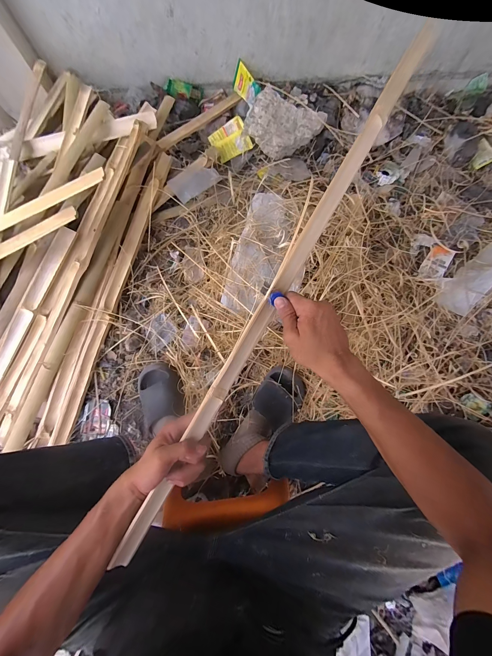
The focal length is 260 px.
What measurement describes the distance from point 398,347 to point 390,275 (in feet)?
0.669

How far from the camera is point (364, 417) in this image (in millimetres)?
326

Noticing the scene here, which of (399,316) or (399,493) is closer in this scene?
(399,493)

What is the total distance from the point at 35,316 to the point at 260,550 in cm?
72.2

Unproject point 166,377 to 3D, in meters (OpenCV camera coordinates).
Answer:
(-0.205, 0.127, 0.661)

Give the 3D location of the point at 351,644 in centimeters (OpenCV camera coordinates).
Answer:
(23.5, 70.5, 57.1)

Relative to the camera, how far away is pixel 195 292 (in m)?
0.726

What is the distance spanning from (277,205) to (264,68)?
492 mm

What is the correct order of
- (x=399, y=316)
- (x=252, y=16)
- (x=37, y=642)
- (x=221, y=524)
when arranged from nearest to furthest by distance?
(x=37, y=642) → (x=221, y=524) → (x=399, y=316) → (x=252, y=16)

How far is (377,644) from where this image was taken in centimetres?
58.3

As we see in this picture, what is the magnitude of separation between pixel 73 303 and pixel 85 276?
0.260ft

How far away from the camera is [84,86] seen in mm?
672

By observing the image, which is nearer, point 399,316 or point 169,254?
point 399,316

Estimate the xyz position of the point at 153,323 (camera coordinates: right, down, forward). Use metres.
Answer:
(-0.259, -0.013, 0.719)

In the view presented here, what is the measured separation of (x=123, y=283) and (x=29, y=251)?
0.232 metres

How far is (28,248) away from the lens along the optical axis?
66.5cm

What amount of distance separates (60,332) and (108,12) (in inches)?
33.46

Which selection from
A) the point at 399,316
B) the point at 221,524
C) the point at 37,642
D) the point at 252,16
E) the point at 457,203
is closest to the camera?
the point at 37,642

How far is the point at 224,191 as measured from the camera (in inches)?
31.76

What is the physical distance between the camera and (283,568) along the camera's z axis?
1.206 feet

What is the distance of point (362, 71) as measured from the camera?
0.806m

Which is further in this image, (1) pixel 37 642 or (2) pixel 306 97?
(2) pixel 306 97

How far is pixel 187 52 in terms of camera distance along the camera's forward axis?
0.758 m
